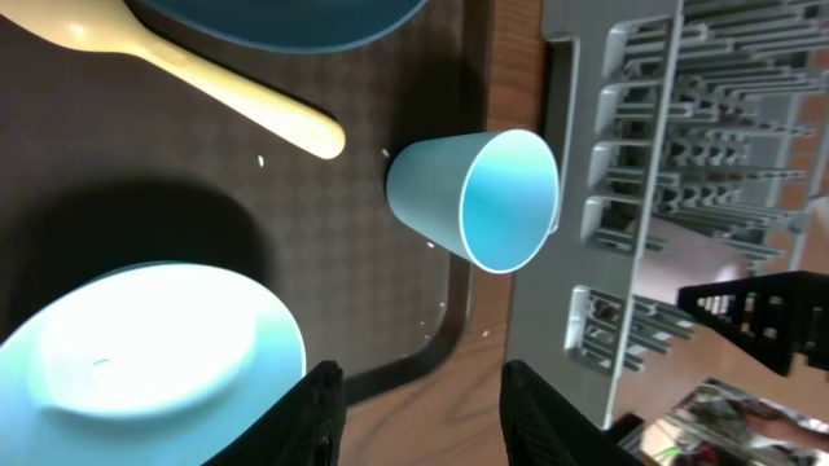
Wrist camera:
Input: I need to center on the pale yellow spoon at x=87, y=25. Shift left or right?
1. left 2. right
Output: 1
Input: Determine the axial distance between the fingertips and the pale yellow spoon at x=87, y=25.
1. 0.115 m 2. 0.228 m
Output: 1
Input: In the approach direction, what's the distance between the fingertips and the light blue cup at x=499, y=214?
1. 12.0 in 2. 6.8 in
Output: 2
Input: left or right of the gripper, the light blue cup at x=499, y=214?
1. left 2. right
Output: 2
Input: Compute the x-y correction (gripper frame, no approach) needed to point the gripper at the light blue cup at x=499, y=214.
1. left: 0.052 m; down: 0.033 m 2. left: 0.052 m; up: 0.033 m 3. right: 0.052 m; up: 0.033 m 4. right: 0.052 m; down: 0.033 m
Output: 4
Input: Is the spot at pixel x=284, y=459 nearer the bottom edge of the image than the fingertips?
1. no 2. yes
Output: 2
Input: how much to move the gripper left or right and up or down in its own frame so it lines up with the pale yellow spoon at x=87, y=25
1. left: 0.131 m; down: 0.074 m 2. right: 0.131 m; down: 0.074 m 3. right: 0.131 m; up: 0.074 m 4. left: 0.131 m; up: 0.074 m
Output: 4
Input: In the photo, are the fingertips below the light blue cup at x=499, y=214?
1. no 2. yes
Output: 2
